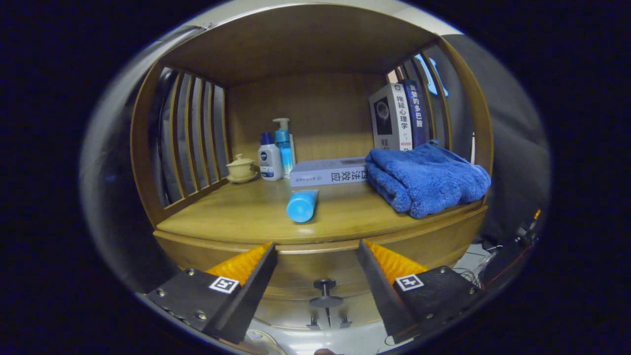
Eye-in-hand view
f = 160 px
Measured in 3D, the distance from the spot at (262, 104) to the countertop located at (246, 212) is 40.2 centimetres.
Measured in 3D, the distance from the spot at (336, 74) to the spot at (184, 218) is 59.8 centimetres.
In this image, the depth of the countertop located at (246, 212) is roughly 22.5 centimetres.
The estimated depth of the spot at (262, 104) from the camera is 43.2 centimetres.
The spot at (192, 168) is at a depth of 27.6 centimetres.
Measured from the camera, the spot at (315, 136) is 46.9 centimetres away.
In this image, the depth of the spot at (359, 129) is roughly 46.6 centimetres.
